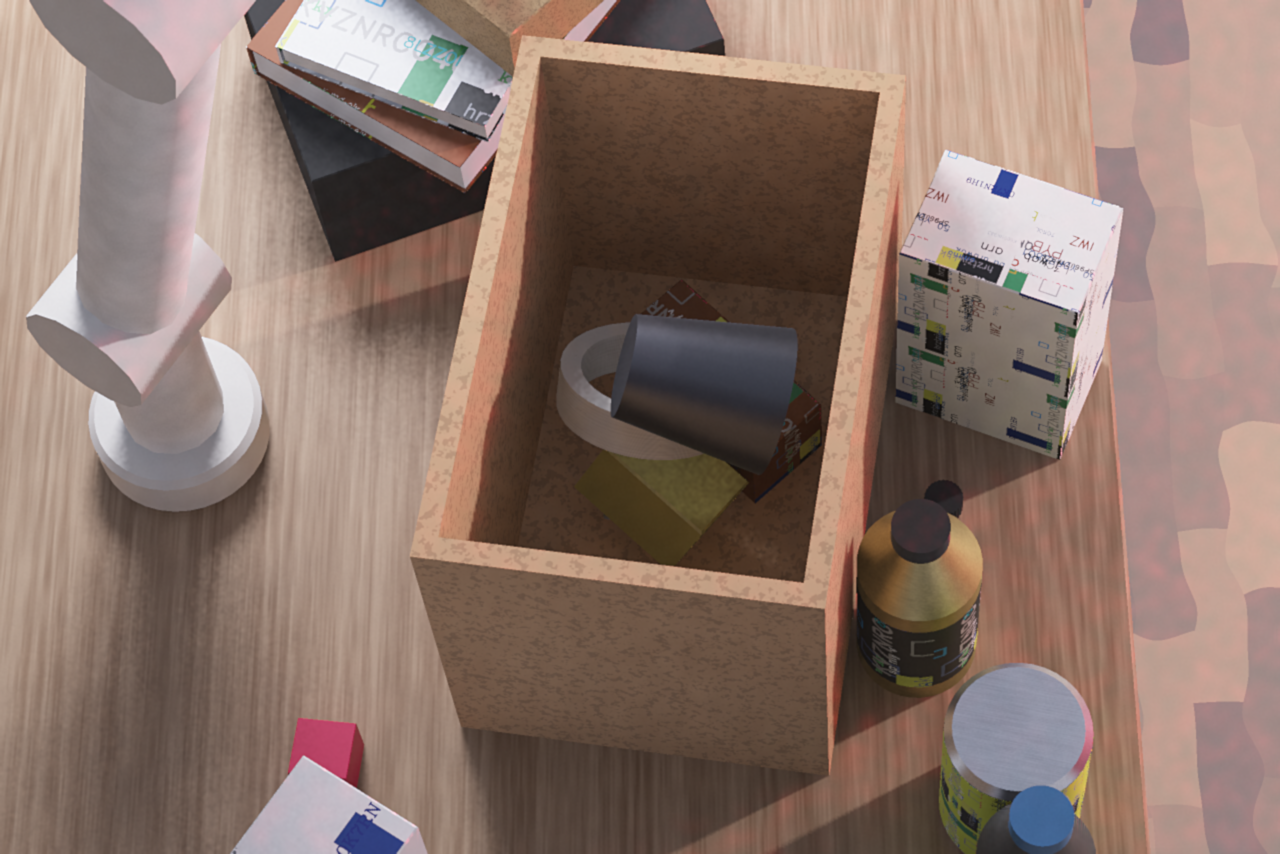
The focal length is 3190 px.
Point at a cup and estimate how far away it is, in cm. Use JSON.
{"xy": [707, 385], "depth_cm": 160.2}
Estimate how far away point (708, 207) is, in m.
1.76
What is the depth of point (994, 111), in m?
1.88
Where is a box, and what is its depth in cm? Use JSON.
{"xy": [1004, 302], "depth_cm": 164.2}
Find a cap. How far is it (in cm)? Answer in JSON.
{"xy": [946, 496], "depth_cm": 175.1}
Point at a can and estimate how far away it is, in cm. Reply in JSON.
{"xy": [1010, 745], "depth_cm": 157.9}
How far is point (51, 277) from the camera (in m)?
1.86
